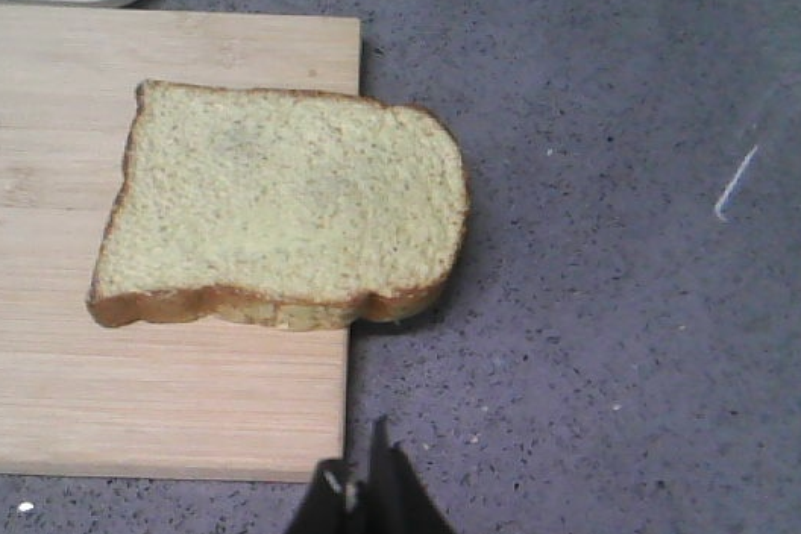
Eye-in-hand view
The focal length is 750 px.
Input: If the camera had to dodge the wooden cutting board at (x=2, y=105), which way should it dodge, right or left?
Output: Right.
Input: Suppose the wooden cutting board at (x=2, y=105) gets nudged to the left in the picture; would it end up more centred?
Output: No.
